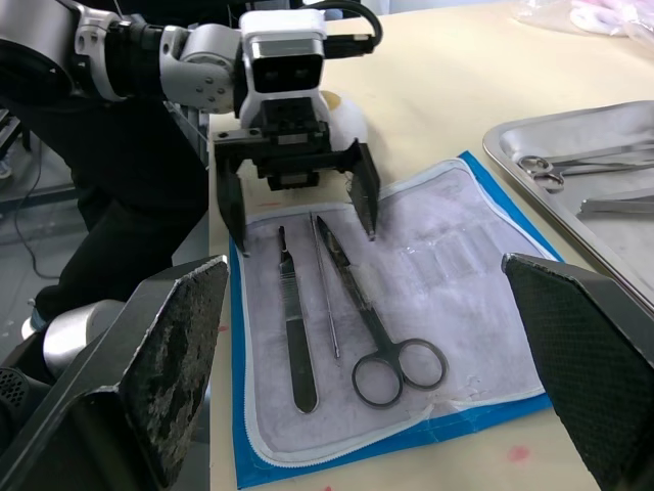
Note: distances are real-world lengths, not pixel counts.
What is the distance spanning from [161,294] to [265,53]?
0.18 m

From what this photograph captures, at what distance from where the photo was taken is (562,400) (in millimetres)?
77

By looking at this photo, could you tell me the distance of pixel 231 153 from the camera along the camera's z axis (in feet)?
0.83

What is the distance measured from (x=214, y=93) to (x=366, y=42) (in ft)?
0.42

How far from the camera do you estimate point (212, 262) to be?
0.09m

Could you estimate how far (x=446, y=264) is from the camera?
9.51 inches

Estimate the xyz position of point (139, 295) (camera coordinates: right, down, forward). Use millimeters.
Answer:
(-33, 10, 71)

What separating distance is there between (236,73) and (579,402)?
29.1 centimetres

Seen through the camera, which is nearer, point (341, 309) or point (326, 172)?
point (341, 309)

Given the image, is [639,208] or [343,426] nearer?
[343,426]

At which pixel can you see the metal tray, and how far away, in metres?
[572,135], 0.338 metres

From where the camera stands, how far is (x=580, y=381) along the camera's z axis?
0.07 metres

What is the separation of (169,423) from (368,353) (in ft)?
0.48

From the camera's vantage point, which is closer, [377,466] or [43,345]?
[377,466]

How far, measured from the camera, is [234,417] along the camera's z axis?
0.18 meters

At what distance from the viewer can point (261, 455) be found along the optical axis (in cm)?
17.2

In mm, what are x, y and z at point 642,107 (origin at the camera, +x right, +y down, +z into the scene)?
(277, -117, 343)

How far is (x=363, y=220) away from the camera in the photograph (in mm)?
262
